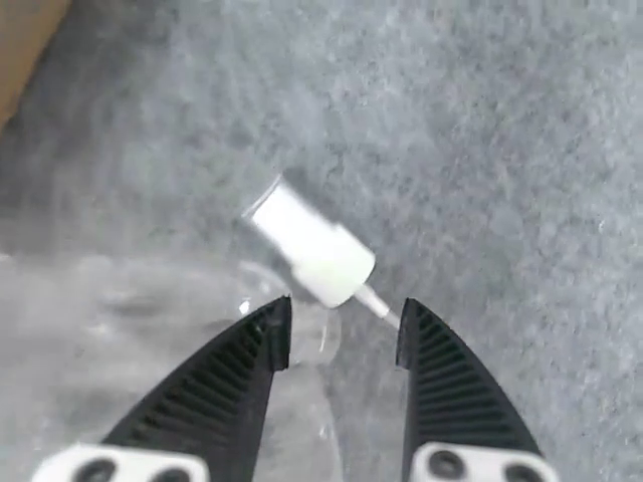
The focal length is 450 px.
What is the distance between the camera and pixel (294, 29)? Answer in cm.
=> ~14.2 centimetres
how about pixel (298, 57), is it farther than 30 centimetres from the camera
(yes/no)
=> no
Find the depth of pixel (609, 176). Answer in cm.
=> ~18.0 centimetres
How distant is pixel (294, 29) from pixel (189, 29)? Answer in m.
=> ~0.032 metres
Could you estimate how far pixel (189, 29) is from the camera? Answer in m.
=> ~0.134 metres
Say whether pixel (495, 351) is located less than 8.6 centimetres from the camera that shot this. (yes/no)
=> no
